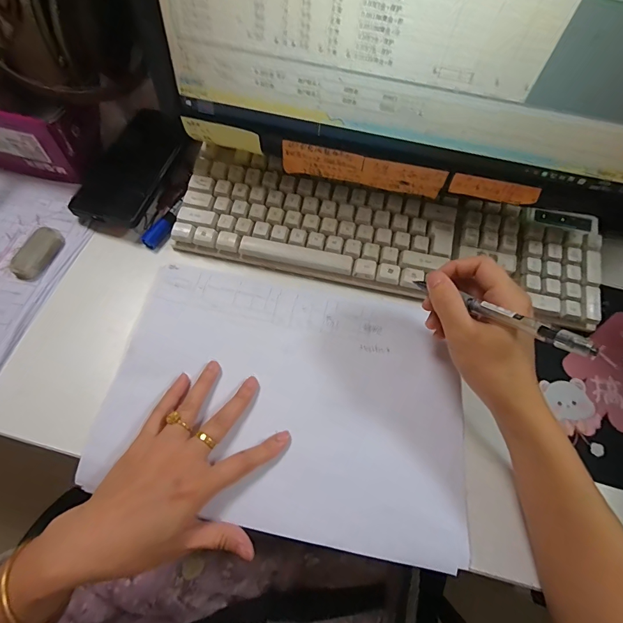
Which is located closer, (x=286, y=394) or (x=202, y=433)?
(x=202, y=433)

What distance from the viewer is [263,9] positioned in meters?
0.262

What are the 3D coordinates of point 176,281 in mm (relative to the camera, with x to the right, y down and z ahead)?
(-132, -30, 357)

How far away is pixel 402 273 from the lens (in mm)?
364

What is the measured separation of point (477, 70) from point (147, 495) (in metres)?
0.381

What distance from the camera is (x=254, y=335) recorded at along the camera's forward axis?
34.2cm

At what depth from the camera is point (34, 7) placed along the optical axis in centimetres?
35.7

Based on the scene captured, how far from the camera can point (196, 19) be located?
0.907 feet

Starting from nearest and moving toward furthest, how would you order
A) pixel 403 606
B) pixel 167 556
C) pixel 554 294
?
pixel 167 556
pixel 554 294
pixel 403 606

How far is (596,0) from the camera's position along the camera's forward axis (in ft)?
0.728

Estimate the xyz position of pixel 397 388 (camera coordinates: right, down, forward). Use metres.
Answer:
(0.076, 0.068, 0.324)

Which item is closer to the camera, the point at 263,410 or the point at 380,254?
the point at 263,410

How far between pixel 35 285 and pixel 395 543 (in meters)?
0.397

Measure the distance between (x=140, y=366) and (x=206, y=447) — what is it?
9.3cm

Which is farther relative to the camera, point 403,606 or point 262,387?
point 403,606

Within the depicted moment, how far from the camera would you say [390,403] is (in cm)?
31.9

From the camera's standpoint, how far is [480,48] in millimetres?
255

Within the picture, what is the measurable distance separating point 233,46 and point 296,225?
15.5 cm

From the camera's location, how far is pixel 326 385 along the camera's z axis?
33.0cm

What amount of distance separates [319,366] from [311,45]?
0.258 meters

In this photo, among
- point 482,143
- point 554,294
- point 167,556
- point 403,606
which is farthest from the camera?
point 403,606

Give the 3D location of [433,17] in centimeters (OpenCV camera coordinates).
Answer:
(8.2, -19.8, 24.6)

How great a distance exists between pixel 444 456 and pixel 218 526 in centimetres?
18.3
